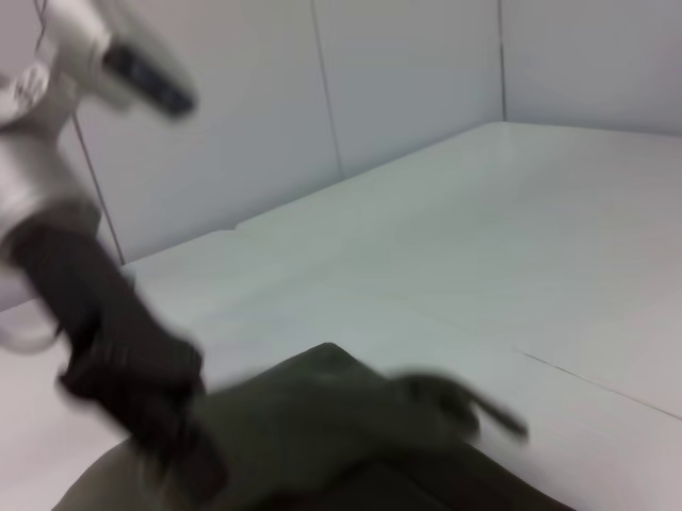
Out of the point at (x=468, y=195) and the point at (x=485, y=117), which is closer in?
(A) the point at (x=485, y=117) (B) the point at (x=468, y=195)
(B) the point at (x=468, y=195)
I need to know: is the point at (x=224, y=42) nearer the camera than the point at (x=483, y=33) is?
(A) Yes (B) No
(A) Yes
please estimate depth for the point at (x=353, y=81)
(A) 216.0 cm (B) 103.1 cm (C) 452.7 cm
(B) 103.1 cm
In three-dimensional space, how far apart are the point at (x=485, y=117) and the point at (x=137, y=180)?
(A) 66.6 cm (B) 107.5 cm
(A) 66.6 cm
